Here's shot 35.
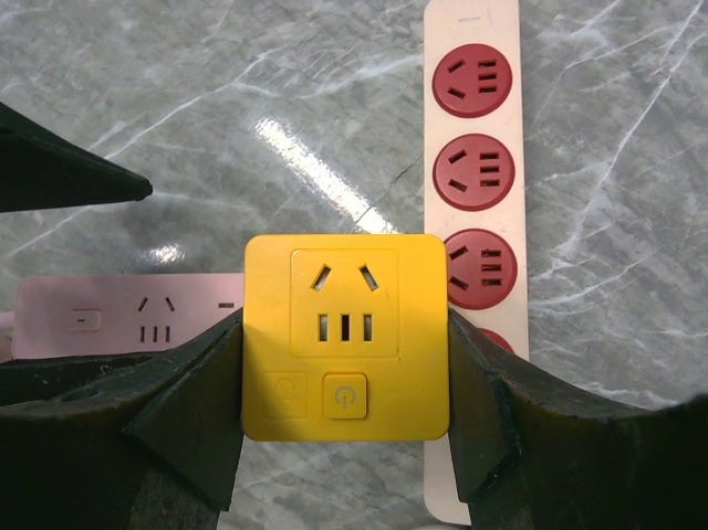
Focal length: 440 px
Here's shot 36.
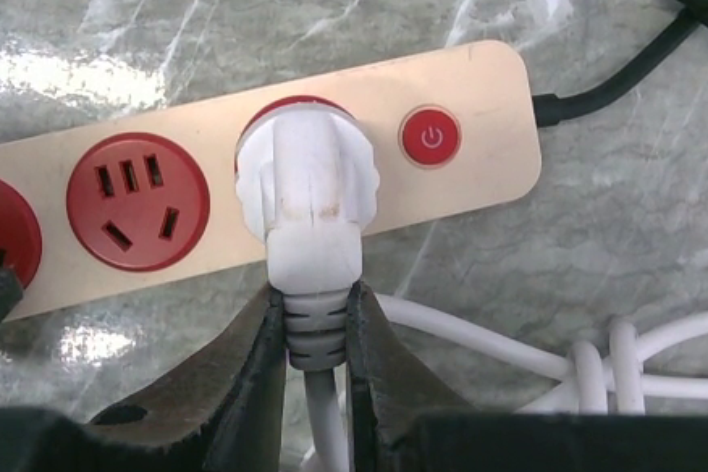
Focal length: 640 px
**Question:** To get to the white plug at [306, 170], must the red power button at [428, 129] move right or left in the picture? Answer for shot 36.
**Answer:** Left

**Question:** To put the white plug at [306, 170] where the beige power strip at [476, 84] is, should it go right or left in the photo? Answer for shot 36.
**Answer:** Right

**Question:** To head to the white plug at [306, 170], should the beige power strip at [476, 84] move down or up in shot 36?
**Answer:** Down

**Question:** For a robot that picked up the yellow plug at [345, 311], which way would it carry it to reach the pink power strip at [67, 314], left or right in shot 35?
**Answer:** Left

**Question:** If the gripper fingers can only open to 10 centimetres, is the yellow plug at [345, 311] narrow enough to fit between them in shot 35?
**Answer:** Yep

